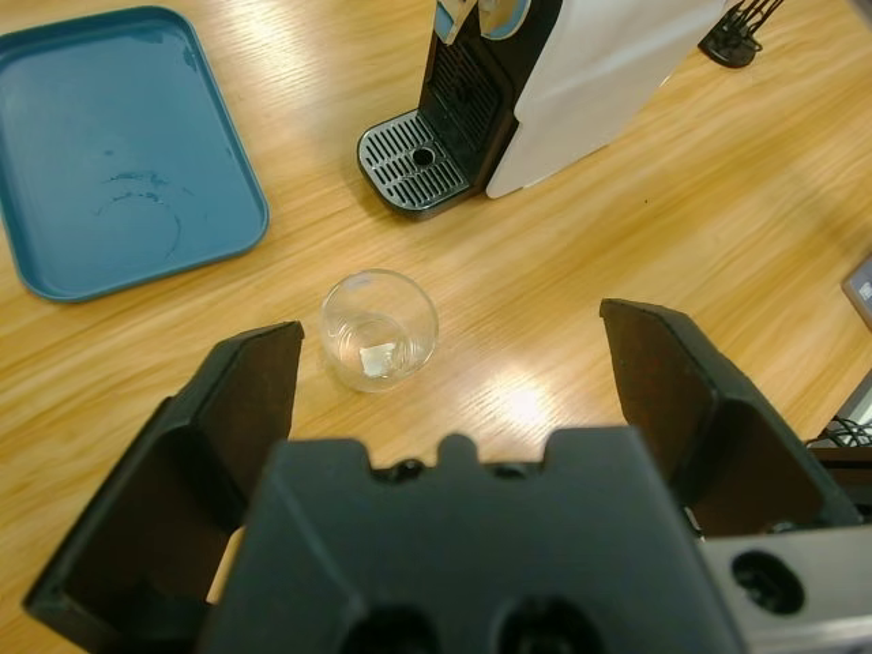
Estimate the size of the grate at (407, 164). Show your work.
Real size ≈ 8.1 cm
Endpoints: (380, 126), (436, 205)
Size in pixels = √((436 − 380)² + (205 − 126)²) = 97 px
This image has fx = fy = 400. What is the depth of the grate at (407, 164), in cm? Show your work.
Distance from the camera = focal length × real size / size in pixels = 400 × 8.1 / 97 = 33.4 cm
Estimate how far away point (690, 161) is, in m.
0.46
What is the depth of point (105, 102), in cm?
31.2
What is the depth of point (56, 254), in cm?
28.2
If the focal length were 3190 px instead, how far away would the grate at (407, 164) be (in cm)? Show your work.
Distance from the camera = focal length × real size / size in pixels = 3190 × 8.1 / 97 = 266.4 cm
